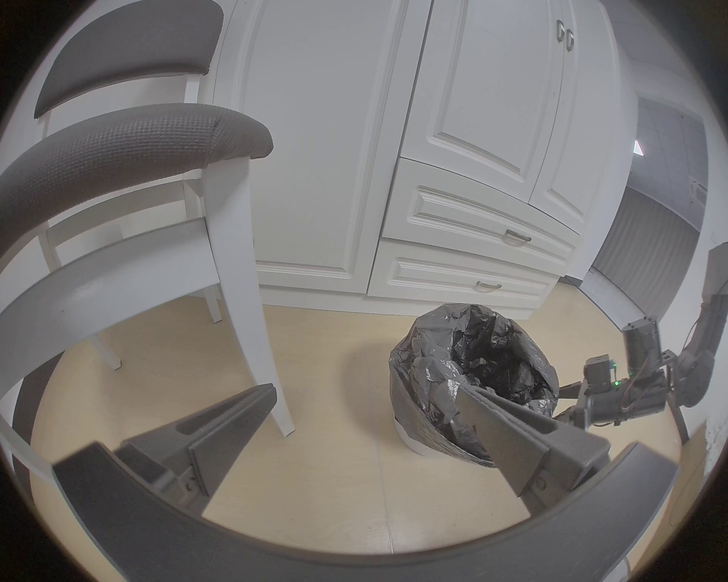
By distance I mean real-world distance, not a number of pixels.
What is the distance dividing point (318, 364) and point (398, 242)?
0.357 meters

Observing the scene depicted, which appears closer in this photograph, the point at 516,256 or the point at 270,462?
the point at 270,462

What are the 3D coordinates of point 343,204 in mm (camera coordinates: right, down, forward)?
(-45, -192, 411)

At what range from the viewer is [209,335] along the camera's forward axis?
0.438 metres

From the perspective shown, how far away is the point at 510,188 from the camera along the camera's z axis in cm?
39.9

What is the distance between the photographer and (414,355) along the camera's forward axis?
0.231m

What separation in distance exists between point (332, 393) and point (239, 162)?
43.3cm

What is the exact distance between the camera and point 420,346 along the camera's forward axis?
231mm

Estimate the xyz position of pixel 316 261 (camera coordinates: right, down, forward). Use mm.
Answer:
(-122, -77, 490)

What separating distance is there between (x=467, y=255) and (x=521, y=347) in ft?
1.054

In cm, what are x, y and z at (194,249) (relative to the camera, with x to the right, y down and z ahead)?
(-9.4, -2.4, 8.7)

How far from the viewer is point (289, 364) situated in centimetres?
43.6

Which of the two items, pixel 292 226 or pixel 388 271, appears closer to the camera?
pixel 292 226

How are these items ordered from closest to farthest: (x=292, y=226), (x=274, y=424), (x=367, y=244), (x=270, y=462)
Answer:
(x=270, y=462)
(x=274, y=424)
(x=292, y=226)
(x=367, y=244)

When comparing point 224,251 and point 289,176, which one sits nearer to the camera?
point 224,251

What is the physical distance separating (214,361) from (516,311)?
41.80 inches

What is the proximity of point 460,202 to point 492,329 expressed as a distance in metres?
0.297

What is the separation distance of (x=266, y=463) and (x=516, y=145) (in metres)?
0.865

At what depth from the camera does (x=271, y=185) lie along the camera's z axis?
1.201ft

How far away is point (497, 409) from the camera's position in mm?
60

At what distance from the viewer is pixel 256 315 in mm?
145

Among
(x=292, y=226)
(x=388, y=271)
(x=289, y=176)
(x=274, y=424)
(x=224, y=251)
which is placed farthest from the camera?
(x=388, y=271)

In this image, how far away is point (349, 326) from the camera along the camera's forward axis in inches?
22.54
